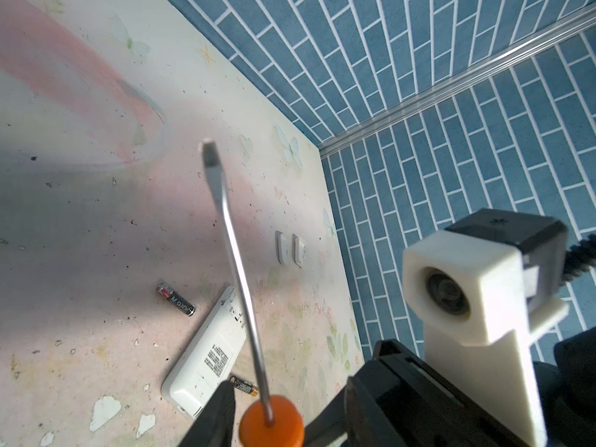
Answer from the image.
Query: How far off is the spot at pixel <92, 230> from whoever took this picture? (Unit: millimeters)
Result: 199 millimeters
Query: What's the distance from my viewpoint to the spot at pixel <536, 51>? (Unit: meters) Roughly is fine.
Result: 0.65 meters
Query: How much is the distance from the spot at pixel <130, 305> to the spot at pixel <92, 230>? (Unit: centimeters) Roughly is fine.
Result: 7 centimeters
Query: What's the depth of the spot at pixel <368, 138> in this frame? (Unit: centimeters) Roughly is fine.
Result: 83 centimeters
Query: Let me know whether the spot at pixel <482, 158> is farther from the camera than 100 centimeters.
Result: no
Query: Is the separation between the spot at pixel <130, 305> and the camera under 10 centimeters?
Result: no
